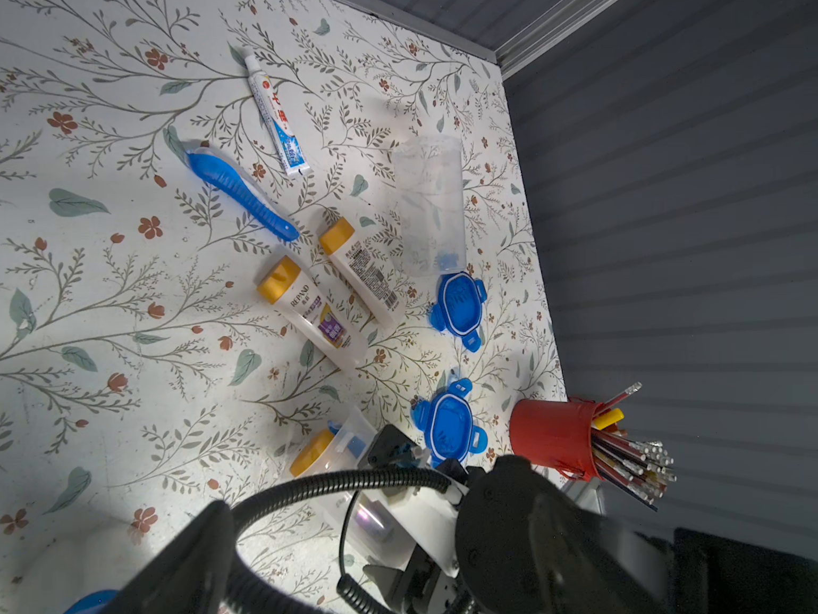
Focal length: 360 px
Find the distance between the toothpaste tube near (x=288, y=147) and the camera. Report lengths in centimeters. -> The toothpaste tube near (x=288, y=147) sits about 34 cm away.
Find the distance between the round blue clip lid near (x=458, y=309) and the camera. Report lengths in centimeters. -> The round blue clip lid near (x=458, y=309) sits about 49 cm away.
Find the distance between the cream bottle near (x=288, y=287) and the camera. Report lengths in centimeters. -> The cream bottle near (x=288, y=287) sits about 31 cm away.
